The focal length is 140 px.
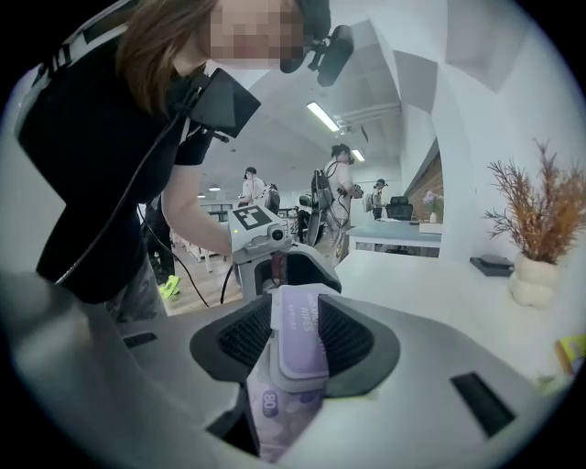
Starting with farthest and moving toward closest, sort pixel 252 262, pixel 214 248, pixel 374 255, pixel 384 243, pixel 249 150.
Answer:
pixel 249 150 > pixel 384 243 > pixel 374 255 > pixel 214 248 > pixel 252 262

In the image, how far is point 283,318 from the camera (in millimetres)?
101

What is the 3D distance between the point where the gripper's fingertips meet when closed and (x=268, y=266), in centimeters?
9.2

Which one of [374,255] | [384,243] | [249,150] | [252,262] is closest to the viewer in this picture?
[252,262]

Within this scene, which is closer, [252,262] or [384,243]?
[252,262]

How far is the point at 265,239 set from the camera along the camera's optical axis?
213 millimetres

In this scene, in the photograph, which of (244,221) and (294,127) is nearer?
(244,221)

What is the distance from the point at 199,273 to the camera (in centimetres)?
217.7

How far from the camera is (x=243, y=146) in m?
3.962

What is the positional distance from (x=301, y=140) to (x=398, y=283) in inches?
183.05

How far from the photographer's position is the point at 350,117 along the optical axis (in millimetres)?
2256

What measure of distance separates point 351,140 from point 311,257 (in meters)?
4.378

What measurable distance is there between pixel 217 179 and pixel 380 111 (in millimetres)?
5192

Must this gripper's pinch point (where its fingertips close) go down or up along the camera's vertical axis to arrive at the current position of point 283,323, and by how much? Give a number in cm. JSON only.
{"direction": "down", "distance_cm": 2.0}

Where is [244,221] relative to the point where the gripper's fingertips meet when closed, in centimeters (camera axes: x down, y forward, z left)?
(-6.8, 10.5, 7.3)

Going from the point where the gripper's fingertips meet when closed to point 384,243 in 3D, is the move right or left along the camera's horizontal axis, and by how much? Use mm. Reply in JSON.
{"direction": "right", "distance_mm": 600}

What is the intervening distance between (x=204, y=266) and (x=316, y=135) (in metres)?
4.357

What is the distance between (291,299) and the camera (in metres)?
0.119

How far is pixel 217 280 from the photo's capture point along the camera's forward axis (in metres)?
1.940

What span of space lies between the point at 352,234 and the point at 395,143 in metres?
4.106

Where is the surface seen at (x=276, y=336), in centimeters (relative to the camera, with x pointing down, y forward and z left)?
(8.0, 8.9, 1.4)

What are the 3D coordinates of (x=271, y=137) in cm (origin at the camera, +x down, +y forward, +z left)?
(-276.3, 368.0, 71.7)

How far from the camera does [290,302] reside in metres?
0.115

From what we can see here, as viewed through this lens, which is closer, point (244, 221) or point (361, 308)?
point (361, 308)

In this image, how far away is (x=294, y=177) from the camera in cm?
527.0

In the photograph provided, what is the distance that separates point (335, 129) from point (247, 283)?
366.4cm

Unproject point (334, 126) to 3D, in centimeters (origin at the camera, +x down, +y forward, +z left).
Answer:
(-231.8, 263.7, -87.3)
